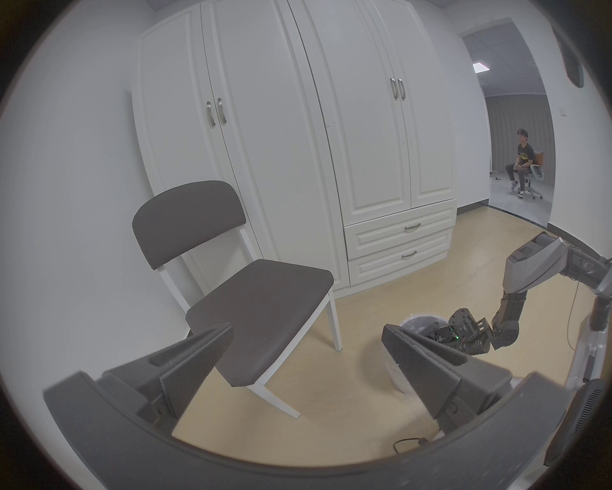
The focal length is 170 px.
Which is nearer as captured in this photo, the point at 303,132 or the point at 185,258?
the point at 303,132

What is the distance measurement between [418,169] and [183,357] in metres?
0.997

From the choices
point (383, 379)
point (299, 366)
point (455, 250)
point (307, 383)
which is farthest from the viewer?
point (455, 250)

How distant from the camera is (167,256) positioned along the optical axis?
409mm

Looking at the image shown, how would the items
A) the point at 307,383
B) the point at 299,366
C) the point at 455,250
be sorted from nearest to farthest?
the point at 307,383, the point at 299,366, the point at 455,250

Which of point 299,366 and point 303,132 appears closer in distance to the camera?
point 303,132

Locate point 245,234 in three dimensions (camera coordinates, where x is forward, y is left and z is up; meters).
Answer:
(0.663, 0.248, 0.048)

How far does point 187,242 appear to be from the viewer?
46.2 cm

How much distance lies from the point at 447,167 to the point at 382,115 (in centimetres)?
50.5

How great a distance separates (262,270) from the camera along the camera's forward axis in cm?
58.6

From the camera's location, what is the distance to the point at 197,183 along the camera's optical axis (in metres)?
0.490

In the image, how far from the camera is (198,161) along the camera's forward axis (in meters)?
0.548

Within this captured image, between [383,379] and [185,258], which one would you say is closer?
[383,379]

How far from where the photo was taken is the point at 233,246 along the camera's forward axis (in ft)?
2.347

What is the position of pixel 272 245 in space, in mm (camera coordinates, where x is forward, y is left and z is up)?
(750, 150, 2)

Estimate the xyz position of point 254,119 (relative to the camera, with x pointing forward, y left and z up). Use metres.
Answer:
(0.522, 0.196, 0.482)

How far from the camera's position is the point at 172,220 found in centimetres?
42.2

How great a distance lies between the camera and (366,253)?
2.735ft

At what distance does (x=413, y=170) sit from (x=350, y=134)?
1.247ft

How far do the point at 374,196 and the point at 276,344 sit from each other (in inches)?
28.06

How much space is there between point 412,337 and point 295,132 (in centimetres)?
70.4

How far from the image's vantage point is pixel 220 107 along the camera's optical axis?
1.547 ft

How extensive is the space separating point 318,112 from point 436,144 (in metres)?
0.651
